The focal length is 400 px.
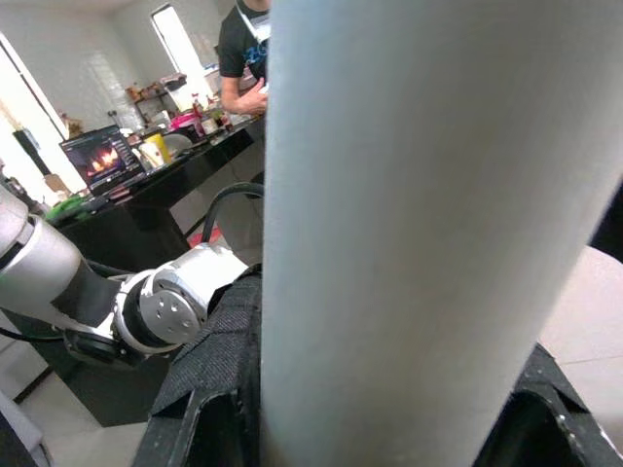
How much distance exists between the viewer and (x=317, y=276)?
5.2 centimetres

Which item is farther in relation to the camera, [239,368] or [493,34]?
[239,368]

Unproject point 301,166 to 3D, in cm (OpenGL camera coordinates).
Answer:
(-0.1, 0.7, -4.8)

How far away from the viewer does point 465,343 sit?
5.3 centimetres

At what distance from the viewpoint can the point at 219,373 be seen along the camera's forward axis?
2.46 inches

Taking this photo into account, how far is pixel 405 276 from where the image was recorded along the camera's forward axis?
4.8 centimetres

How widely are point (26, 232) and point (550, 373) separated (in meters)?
0.309

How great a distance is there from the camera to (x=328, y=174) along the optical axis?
0.152ft

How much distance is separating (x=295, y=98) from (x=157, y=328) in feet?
0.933

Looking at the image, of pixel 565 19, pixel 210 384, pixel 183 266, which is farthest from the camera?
pixel 183 266

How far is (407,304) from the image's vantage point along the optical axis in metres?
0.050

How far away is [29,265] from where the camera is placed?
0.266 meters

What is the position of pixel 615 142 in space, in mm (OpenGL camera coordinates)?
(34, 9, -44)

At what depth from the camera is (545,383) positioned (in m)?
0.063

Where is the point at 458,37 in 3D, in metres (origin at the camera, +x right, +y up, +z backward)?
(0.014, 0.018, -0.038)

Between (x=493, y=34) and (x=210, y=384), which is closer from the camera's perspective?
(x=493, y=34)

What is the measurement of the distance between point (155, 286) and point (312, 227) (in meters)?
0.250

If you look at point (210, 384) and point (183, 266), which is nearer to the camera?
point (210, 384)

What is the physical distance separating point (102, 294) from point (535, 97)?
33.0 cm

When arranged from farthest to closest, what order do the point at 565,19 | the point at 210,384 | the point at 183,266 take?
1. the point at 183,266
2. the point at 210,384
3. the point at 565,19

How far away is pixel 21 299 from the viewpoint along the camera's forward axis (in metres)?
0.275

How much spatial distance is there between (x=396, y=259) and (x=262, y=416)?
0.116 feet
